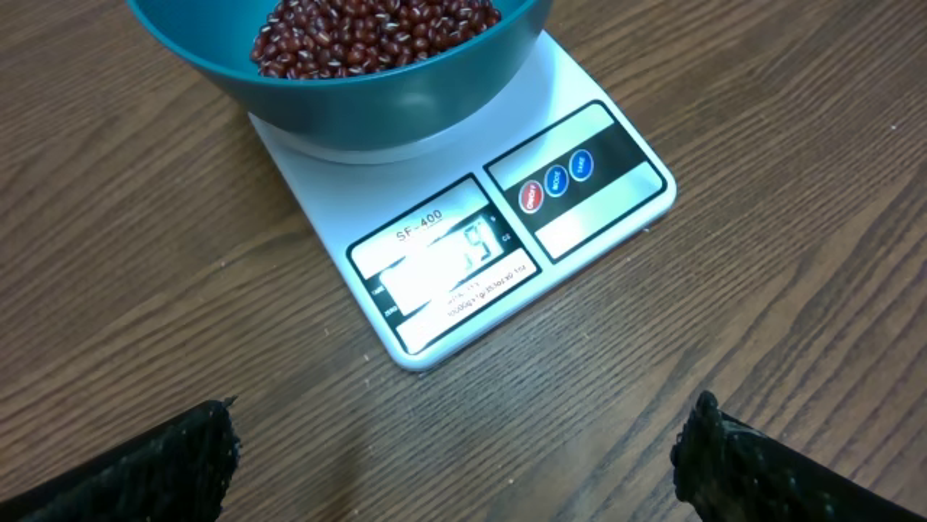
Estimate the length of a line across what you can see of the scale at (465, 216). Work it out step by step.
Actual size ≈ 15.0 cm
Opposite edges: (327, 250), (596, 84)
Apparent size = √((596 - 327)² + (250 - 84)²) = 316 px
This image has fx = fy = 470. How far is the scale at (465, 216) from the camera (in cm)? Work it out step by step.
Distance from the camera = focal length × actual size / apparent size = 470 × 15.0 / 316 = 22.3 cm
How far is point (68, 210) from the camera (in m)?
0.245
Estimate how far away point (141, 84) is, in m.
0.273
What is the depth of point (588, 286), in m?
0.216
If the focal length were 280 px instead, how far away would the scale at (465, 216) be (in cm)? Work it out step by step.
Distance from the camera = focal length × actual size / apparent size = 280 × 15.0 / 316 = 13.3 cm
